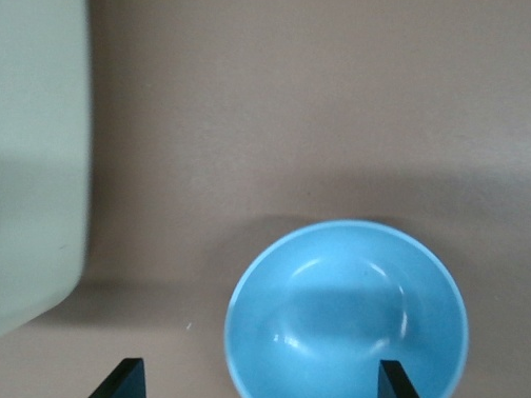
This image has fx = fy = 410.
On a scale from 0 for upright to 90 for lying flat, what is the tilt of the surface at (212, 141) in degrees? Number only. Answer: 90
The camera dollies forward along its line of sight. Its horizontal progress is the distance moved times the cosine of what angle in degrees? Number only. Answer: 84
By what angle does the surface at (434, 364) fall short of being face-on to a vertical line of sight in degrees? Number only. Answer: 64
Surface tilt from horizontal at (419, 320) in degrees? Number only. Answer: 51
